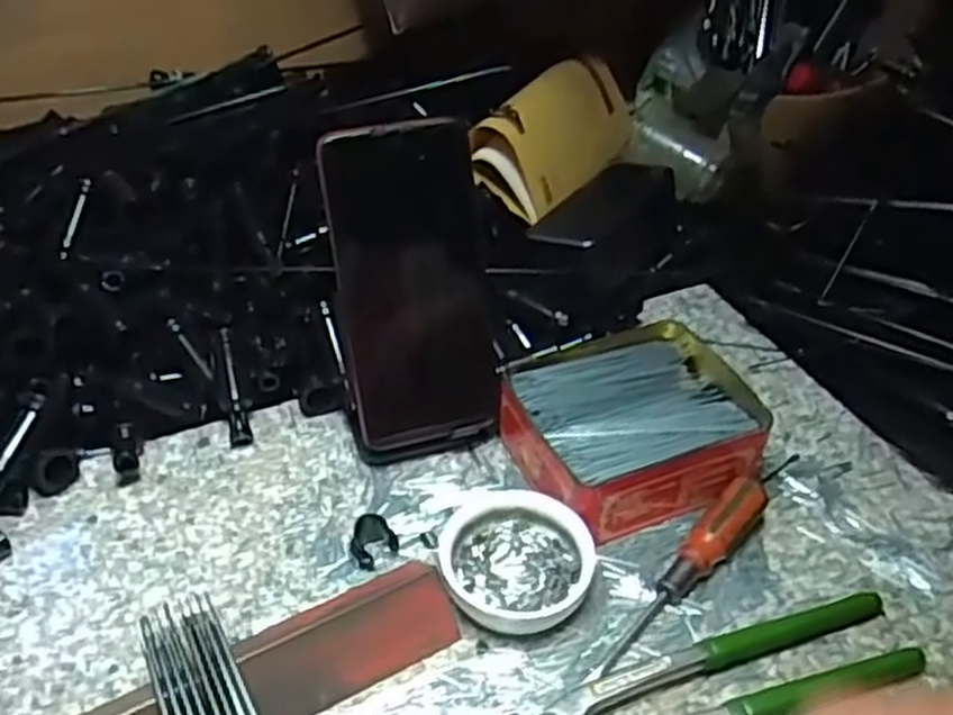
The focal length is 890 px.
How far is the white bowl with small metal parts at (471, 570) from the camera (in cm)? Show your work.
Edges: (436, 560), (597, 560)
Actual size ≈ 7.7 cm
Apparent size = 597 - 436 = 161 px
Depth = focal length · actual size / apparent size = 890 · 7.7 / 161 = 42.6 cm
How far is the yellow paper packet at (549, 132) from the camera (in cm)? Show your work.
Edges: (477, 185), (614, 79)
Actual size ≈ 12.8 cm
Apparent size = √((614 - 477)² + (185 - 79)²) = 173 px
Depth = focal length · actual size / apparent size = 890 · 12.8 / 173 = 65.8 cm
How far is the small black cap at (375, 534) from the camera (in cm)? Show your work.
Edges: (368, 513), (396, 554)
Actual size ≈ 2.5 cm
Apparent size = √((396 - 368)² + (554 - 513)²) = 50 px
Depth = focal length · actual size / apparent size = 890 · 2.5 / 50 = 44.5 cm
